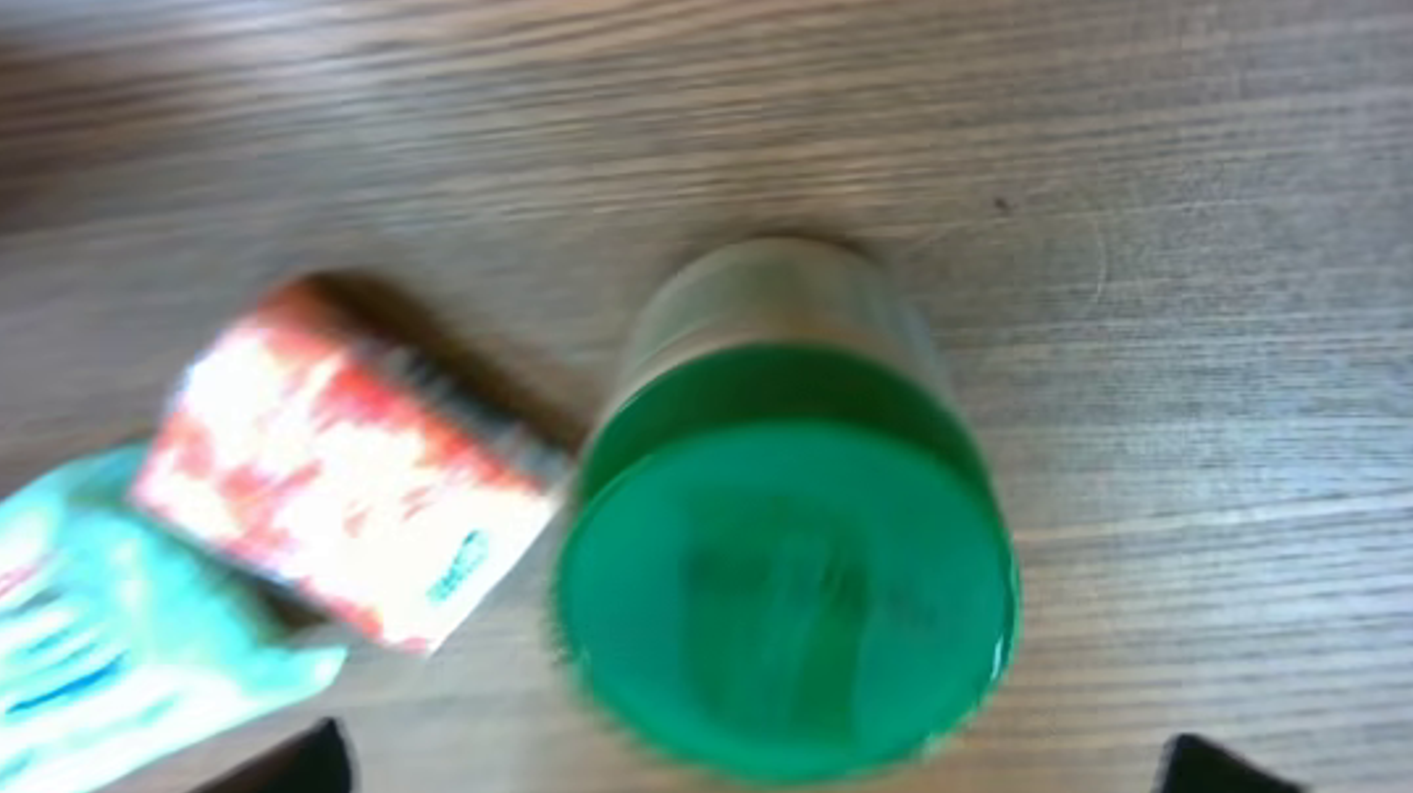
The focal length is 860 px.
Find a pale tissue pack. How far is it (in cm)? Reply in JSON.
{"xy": [106, 652], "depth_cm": 19.6}
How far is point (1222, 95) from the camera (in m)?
0.158
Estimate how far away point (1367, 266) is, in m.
0.174
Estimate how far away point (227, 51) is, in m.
0.157
